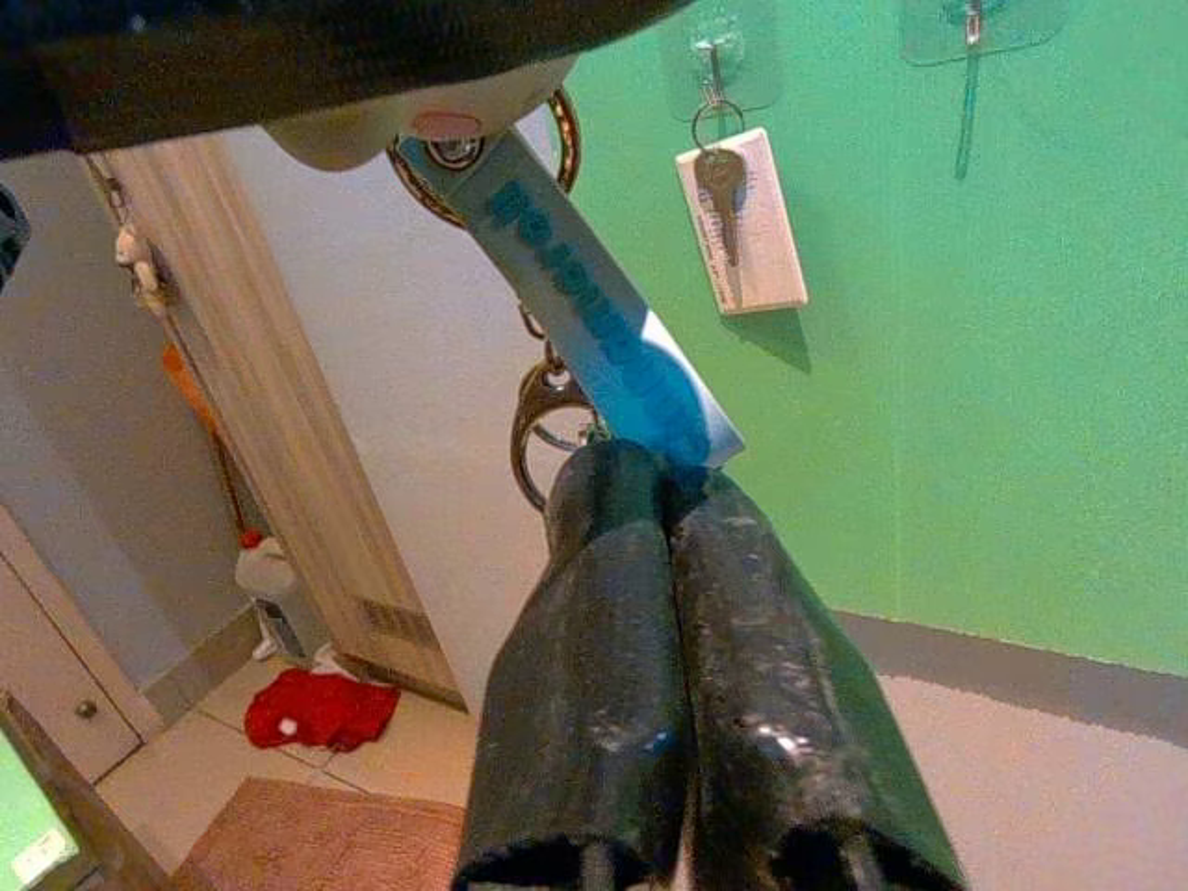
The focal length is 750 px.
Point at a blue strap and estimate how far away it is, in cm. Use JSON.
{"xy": [567, 279], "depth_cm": 10.6}
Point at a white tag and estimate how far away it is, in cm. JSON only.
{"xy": [741, 214], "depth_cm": 33.4}
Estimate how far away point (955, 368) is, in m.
0.329
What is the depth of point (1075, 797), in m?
0.427
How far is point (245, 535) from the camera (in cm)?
124.7
